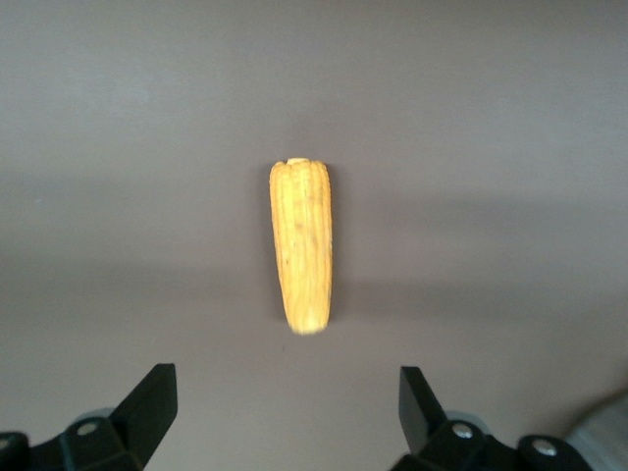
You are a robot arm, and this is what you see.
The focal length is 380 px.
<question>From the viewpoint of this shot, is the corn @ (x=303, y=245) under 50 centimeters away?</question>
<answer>Yes.</answer>
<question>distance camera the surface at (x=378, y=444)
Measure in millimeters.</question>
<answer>413 millimeters.</answer>
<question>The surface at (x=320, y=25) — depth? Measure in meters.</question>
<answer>0.318 meters.</answer>
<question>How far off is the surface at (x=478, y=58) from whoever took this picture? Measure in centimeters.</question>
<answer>32.2 centimeters.</answer>
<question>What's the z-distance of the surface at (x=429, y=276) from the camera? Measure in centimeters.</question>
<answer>36.8 centimeters.</answer>
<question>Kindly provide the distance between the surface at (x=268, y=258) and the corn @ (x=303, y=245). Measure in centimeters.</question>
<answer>6.3 centimeters.</answer>
